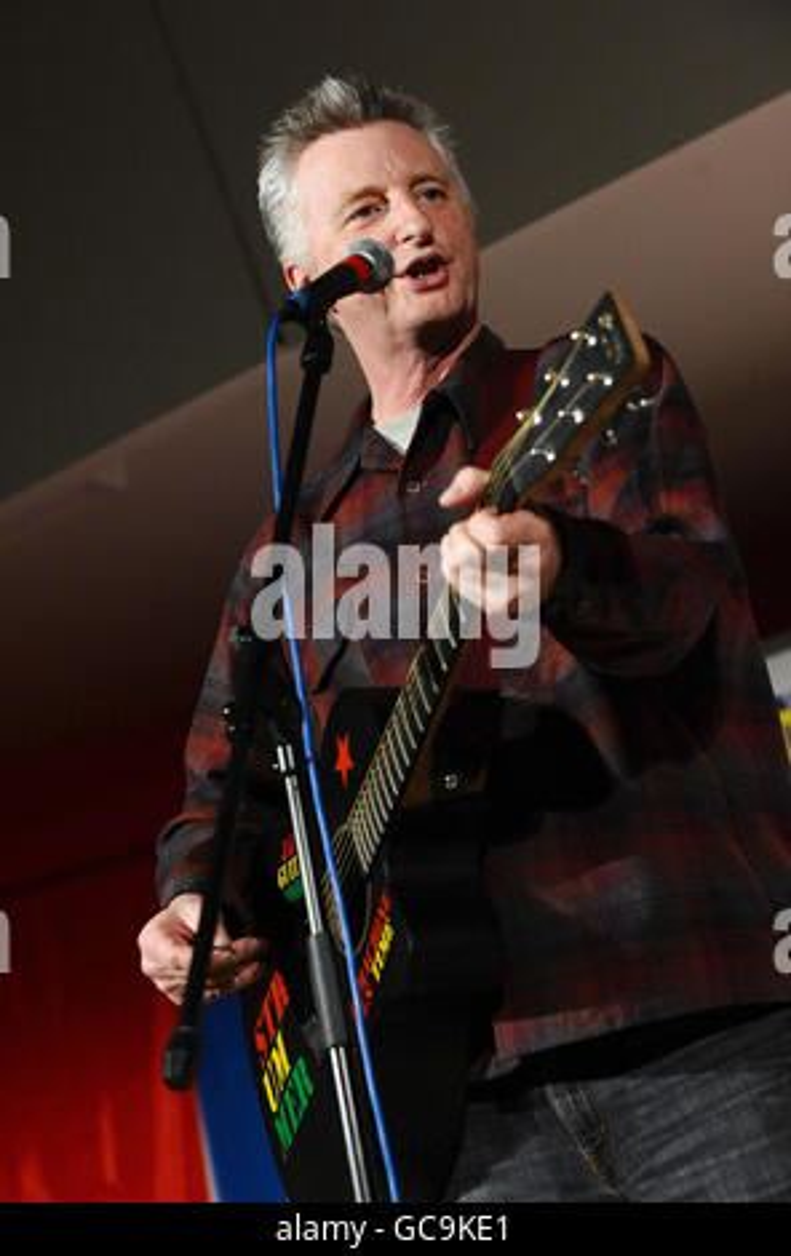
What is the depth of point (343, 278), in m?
2.949
